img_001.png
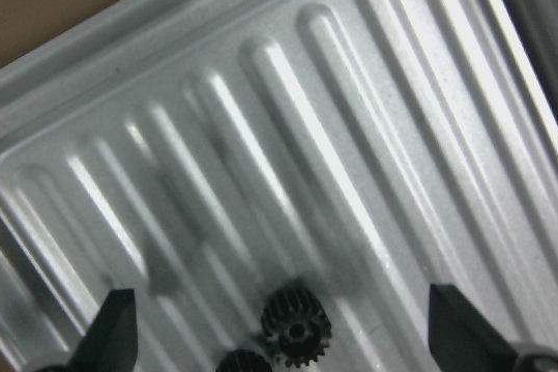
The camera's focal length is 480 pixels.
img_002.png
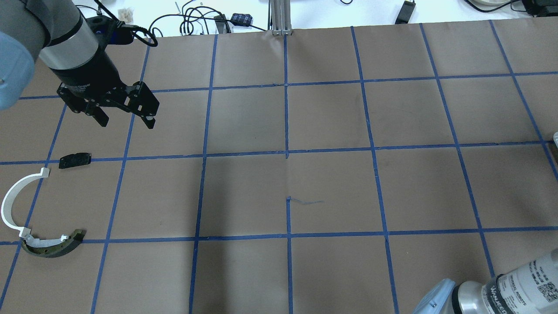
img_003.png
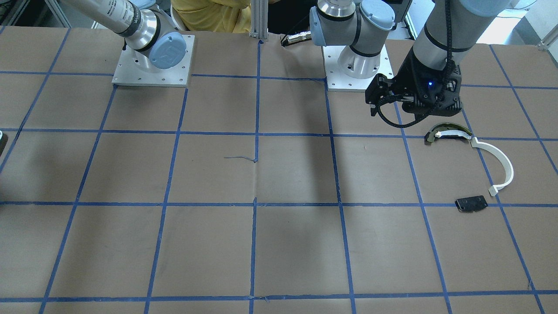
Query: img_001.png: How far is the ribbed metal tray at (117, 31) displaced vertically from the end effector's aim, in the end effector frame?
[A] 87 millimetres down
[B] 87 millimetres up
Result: [B] 87 millimetres up
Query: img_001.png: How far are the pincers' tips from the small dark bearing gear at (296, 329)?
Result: 11 millimetres
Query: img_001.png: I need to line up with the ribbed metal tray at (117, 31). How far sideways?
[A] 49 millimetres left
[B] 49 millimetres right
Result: [A] 49 millimetres left
